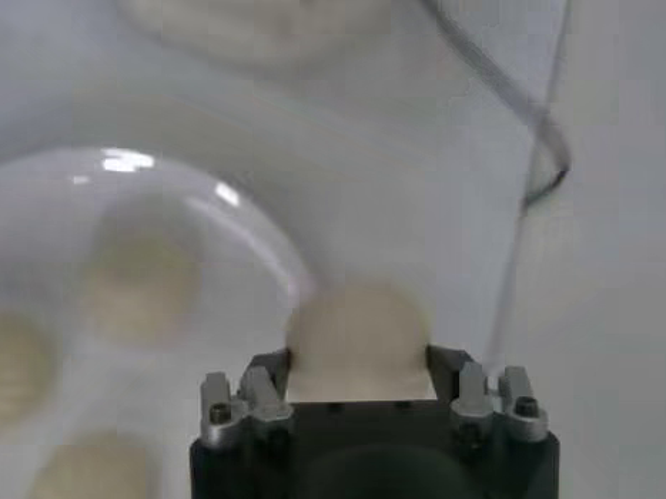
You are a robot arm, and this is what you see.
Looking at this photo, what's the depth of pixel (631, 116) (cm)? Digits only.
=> 52.5
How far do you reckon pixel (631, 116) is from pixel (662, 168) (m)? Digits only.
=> 0.075
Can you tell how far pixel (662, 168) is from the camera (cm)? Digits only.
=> 53.6
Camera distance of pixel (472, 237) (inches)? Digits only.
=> 17.9
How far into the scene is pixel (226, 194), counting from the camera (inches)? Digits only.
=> 14.3
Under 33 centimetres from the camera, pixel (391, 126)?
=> nope
